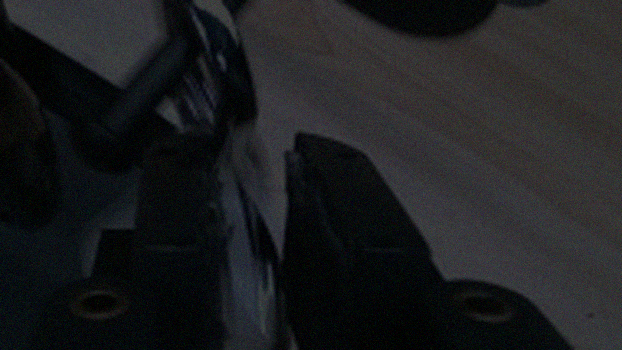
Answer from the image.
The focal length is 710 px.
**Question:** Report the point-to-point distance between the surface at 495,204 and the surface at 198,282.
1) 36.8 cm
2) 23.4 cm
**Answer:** 2

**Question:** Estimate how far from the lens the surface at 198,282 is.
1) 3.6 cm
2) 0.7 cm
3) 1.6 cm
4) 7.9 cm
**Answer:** 4

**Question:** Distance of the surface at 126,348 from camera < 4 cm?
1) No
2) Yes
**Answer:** 1

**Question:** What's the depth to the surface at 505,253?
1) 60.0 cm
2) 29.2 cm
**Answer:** 2

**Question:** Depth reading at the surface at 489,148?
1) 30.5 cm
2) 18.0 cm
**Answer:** 1

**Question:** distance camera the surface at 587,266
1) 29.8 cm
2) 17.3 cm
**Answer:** 1

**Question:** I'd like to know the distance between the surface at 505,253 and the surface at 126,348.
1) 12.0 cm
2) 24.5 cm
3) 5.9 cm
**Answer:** 2

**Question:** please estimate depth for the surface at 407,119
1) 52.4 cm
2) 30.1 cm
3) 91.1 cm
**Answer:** 2

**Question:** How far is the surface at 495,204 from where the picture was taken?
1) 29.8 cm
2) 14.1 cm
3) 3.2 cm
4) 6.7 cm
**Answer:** 1

